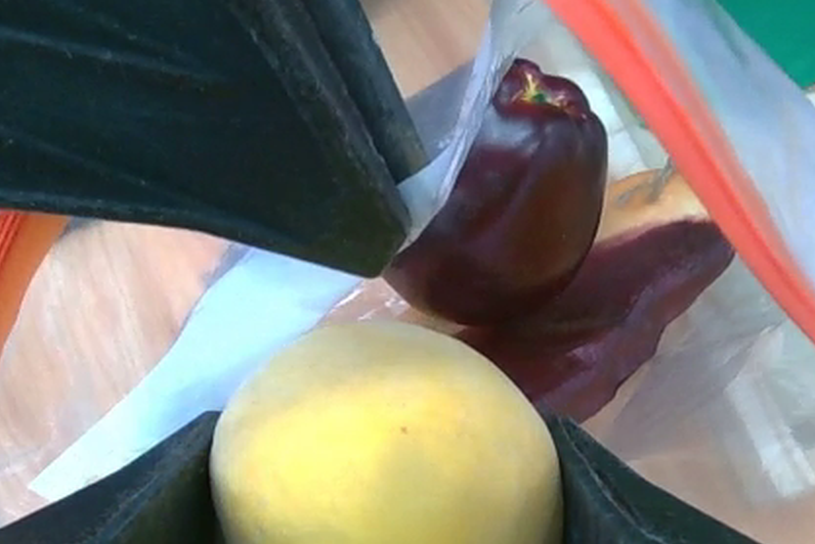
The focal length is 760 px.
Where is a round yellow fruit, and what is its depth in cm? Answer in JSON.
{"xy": [384, 468], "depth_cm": 10.8}
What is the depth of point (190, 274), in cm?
39.7
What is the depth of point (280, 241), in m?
0.11
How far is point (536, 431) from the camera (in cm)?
12.3
